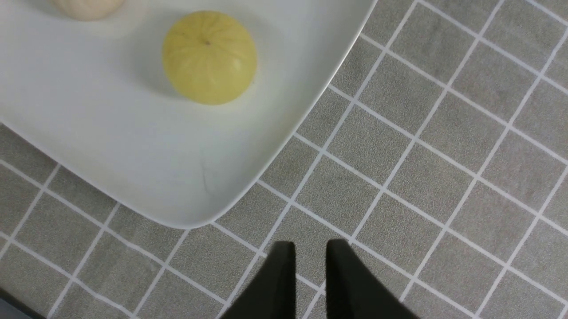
### Tell me the distance from the viewpoint to the point at [23, 157]. (Unit: meters) Round it. Number only.
0.28

### Please determine how far apart the point at [23, 157] and the point at [305, 158] are. (Unit: meters) Round it. Number only.
0.19

### In the actual world, the point at [366, 143] is how far from the point at [455, 206]? (Unit: meters) Round it. Number only.
0.07

### Q: distance between the point at [275, 258] and the point at [195, 106]? (Unit: meters) Round it. Number only.
0.19

### Seen from the camera, which is farther off, the point at [305, 158] or the point at [275, 258]?
point at [305, 158]

### Find the depth of the point at [366, 143]. (Unit: meters) Round it. Number only.
0.27

### From where this photo was taken, how far away is the point at [455, 206]? (Unit: meters) Round it. Number only.
0.27

### Please report the distance between the lens and the point at [486, 135]. (Unit: meters) Round it. Number only.
0.27

